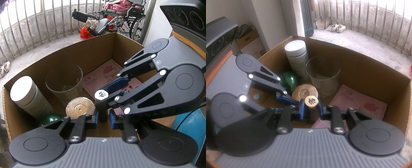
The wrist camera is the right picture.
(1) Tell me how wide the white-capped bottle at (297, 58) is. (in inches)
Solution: 2.0 in
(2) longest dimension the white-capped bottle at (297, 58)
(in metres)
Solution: I make the white-capped bottle at (297, 58) about 0.116 m.
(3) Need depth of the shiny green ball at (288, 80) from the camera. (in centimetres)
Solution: It's roughly 24.4 cm from the lens.
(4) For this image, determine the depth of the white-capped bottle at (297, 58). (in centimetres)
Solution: Maybe 23.0 cm.
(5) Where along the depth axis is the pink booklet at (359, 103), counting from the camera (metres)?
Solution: Approximately 0.212 m.
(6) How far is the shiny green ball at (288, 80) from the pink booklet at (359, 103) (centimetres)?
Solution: ~19.0 cm
